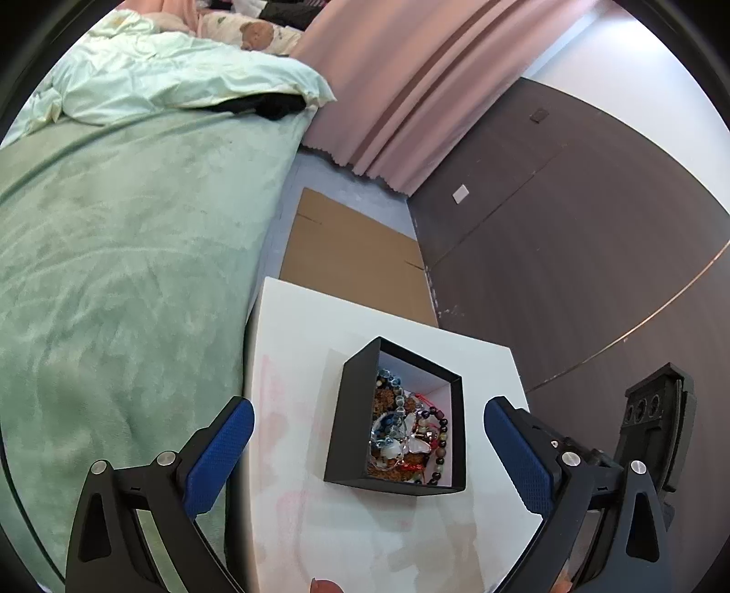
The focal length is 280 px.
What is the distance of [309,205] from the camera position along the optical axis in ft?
3.743

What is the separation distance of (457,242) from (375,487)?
119.9 centimetres

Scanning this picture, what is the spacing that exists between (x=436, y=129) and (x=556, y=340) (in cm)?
124.7

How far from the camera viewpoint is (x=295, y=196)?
44.17 inches

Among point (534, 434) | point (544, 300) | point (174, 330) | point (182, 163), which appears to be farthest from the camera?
point (544, 300)

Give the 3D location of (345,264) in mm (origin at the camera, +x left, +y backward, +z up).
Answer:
(85, -1056, 200)

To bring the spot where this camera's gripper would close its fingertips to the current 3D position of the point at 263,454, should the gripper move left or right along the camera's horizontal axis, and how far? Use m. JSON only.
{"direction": "left", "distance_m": 0.076}

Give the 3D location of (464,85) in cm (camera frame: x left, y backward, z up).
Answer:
(-50.4, -102.7, 121.0)

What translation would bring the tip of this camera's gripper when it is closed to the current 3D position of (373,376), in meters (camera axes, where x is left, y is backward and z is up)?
(-0.005, -0.072, -0.009)

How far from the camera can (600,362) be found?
0.554 metres

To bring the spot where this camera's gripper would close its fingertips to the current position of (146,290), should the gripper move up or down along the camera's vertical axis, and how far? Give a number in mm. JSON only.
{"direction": "up", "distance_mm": 57}

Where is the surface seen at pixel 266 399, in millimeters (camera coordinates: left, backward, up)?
(80, -204, -65)

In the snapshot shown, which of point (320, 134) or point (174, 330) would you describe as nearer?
point (174, 330)

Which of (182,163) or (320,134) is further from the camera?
(320,134)

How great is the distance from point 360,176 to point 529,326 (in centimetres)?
129.8

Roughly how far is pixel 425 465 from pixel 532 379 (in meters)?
0.672

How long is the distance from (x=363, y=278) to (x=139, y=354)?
0.940m

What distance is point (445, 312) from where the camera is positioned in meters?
1.165

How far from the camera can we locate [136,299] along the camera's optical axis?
0.174m

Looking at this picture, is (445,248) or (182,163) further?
(445,248)

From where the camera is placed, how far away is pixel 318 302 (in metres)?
0.290

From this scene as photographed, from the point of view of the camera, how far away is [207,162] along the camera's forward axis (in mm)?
307

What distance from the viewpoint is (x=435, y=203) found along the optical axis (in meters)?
1.446

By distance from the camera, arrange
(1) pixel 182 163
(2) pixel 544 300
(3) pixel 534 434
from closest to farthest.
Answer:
(3) pixel 534 434, (1) pixel 182 163, (2) pixel 544 300

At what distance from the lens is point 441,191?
1.419 meters

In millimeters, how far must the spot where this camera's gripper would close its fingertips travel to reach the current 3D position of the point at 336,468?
98

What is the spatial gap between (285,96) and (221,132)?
0.730ft
